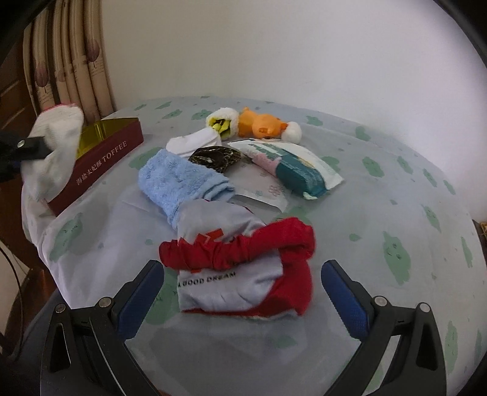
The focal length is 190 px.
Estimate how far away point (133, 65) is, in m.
0.522
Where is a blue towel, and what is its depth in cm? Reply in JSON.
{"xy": [180, 183], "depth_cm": 18.3}
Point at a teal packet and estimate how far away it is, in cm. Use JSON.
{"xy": [295, 171], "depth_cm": 19.1}
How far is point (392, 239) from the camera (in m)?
0.164
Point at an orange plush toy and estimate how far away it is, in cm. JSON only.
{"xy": [262, 125], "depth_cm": 28.3}
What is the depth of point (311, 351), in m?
0.097
